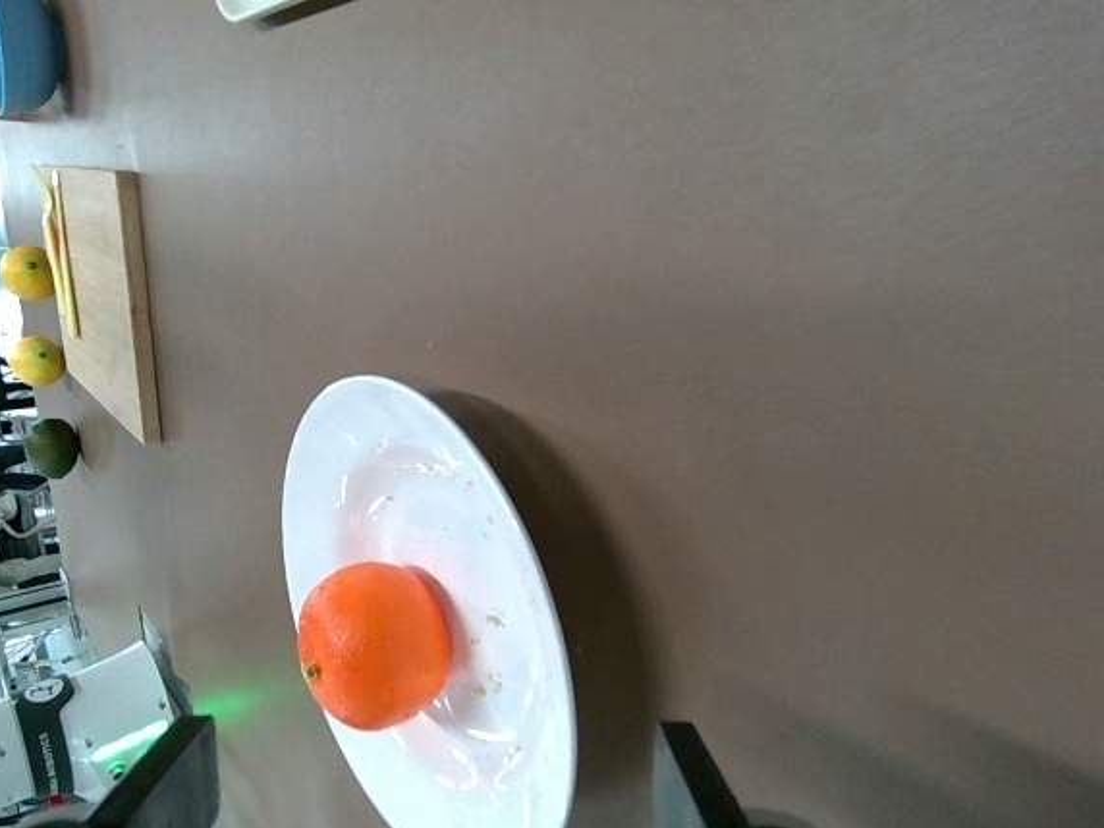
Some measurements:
Relative to the plate located at x=471, y=780, is the orange located at x=373, y=628 up or down in the image?
=> Up.
Does the orange located at x=373, y=628 have a width below 0.1m? Answer yes or no.
=> Yes.
